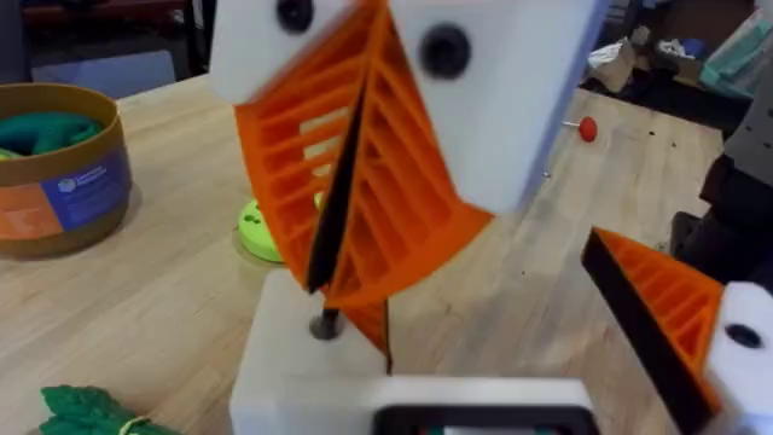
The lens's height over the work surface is 11.1 inches.
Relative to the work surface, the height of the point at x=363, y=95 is 9.5 inches.
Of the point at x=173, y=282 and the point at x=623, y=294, the point at x=623, y=294 is higher.
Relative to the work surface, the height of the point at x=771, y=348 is 7.3 inches.
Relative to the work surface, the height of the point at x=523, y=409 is 7.7 inches.
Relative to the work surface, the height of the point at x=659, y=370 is 6.5 inches.
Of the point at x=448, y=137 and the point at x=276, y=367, the point at x=448, y=137 is higher.
